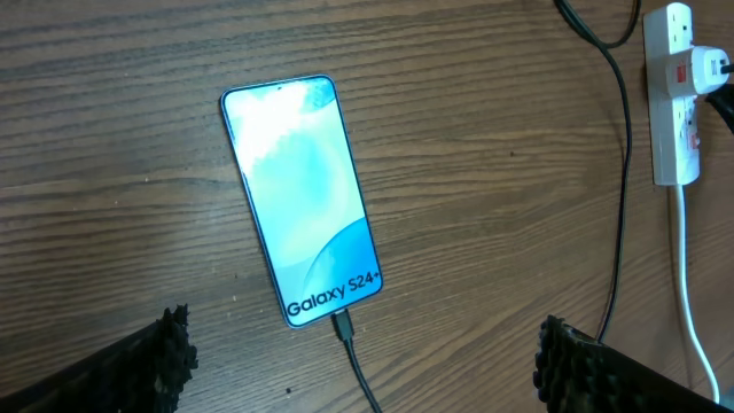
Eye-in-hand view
Give the depth of the spot at [701, 39] relative to the camera. Give it in inches. No need to be exact.
19 in
What's the range from the camera to the spot at [95, 267]? Give it in inches. No need to be exact.
8 in
Guess how far the spot at [233, 373] is from the lens. Give it in inches. No need to be exact.
9 in
